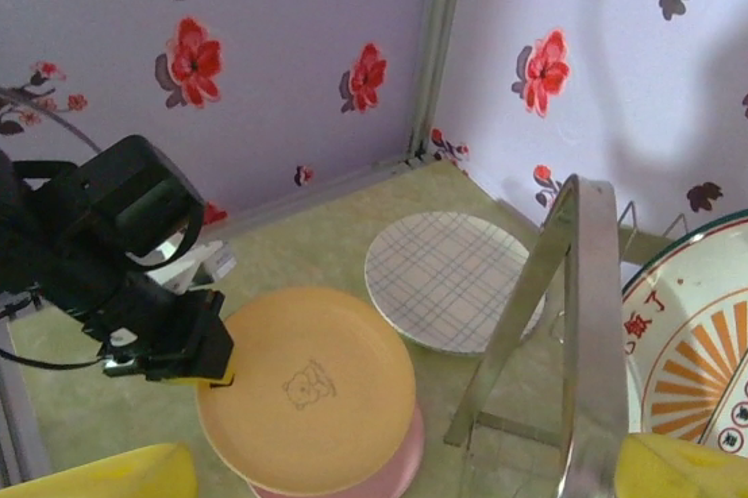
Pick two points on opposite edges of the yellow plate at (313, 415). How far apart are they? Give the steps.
Real span ≈ 19.6 cm
Edges: (268, 489), (350, 296)
Apparent span = √((350 - 268)² + (489 - 296)²) = 210 px
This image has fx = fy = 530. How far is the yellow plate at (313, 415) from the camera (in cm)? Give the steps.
Distance from the camera = focal length · real span / apparent span = 530 · 19.6 / 210 = 49.5 cm
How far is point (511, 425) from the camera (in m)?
0.573
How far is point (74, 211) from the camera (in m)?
0.323
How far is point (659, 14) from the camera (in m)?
0.567
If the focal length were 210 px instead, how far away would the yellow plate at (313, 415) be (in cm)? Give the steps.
Distance from the camera = focal length · real span / apparent span = 210 · 19.6 / 210 = 19.6 cm
